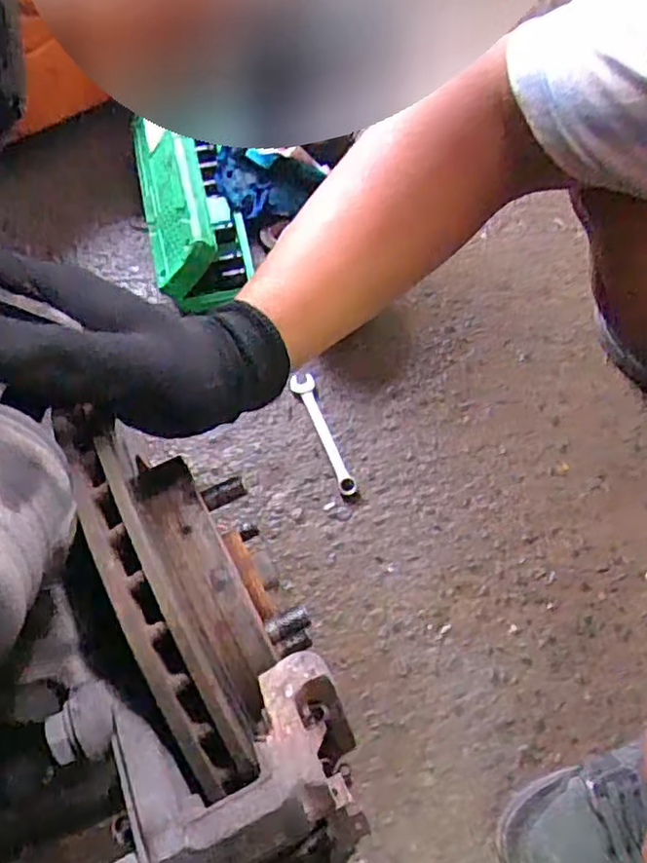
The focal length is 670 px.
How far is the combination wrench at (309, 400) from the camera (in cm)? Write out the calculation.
Edges: (296, 372), (357, 497)
True size across the view: about 15.0 cm
Size in pixels = sqrt((357 - 296)^2 + (497 - 372)^2) = 139 px
Depth = focal length * true size / size in pixels = 670 * 15.0 / 139 = 72.3 cm
